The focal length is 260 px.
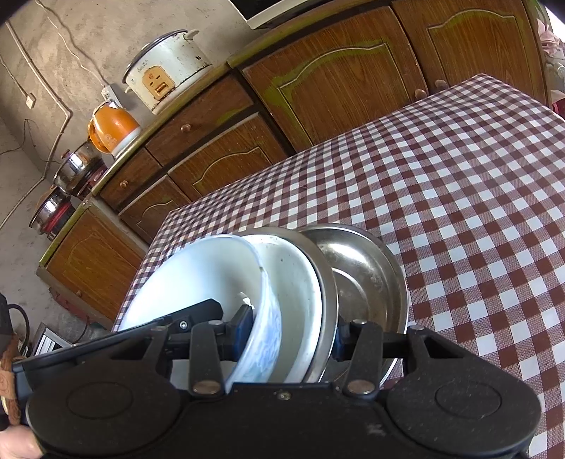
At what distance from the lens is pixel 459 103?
33.1 centimetres

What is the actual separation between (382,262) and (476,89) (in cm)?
42.8

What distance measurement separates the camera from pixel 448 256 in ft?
0.67

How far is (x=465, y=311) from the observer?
0.17 m

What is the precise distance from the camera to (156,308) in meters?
0.16

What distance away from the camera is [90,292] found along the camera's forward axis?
37.66 inches

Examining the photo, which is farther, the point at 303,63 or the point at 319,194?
the point at 303,63

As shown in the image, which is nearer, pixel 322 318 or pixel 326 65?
pixel 322 318

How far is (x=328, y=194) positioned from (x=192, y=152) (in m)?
0.50

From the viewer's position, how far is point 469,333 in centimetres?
15.3

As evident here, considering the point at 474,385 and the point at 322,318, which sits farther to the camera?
the point at 322,318

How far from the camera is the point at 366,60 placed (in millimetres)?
432

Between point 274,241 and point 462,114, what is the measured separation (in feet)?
1.27

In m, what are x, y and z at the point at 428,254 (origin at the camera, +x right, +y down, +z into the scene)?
(0.136, 0.006, 0.219)

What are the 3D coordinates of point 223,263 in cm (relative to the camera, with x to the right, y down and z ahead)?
(-3.7, 1.0, 16.1)

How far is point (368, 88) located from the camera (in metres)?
0.48

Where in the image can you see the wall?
(73, 44)

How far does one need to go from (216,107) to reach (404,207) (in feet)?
1.75
